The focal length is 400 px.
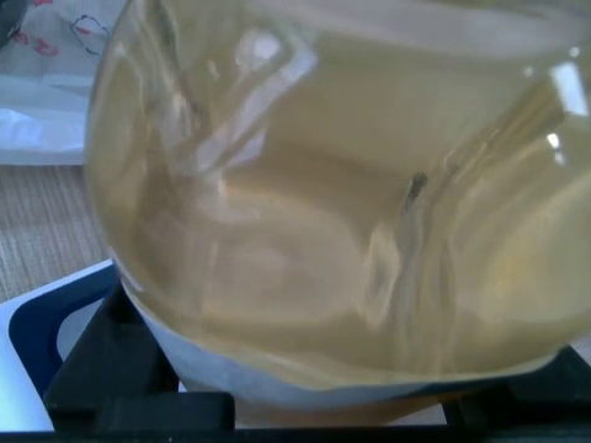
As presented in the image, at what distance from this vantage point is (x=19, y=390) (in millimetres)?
125

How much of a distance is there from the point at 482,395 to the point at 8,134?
0.206 metres

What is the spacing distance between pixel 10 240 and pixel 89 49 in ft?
0.592

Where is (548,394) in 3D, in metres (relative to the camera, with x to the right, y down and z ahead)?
(0.042, 0.029, 0.071)

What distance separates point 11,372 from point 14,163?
4.87 inches

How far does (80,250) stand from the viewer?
0.737 ft

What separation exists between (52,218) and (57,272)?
34 millimetres

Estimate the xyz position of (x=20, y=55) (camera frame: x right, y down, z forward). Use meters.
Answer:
(-0.187, -0.113, 0.257)

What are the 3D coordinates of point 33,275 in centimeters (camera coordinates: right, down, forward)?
(-13.6, 2.8, 19.9)

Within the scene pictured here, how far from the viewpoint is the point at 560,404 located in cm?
7.1

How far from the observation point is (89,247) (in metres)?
0.230

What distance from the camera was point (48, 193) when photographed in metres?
0.227

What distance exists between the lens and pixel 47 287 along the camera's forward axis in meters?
0.146

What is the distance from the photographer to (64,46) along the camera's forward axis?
0.288 m

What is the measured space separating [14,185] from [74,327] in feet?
0.385

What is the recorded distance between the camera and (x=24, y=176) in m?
0.220

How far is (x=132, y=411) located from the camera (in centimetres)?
6.3

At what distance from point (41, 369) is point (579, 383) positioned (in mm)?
149
